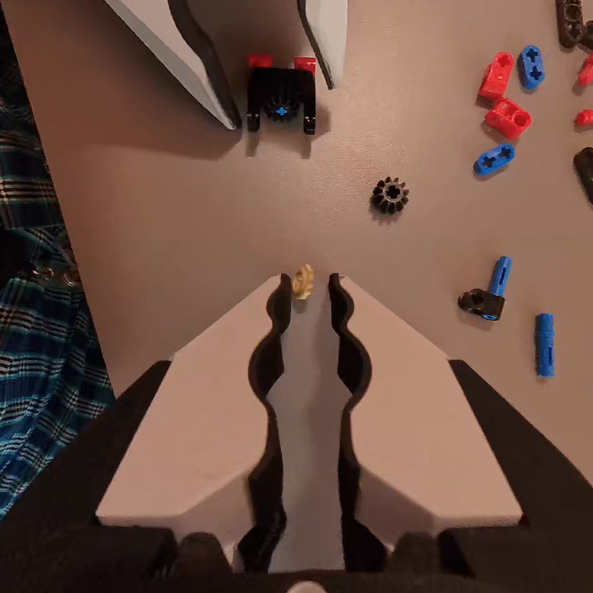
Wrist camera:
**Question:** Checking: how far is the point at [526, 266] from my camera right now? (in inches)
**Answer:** I'd say 6.3 in.

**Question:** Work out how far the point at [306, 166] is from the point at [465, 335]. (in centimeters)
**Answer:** It comes to 8.8 cm.

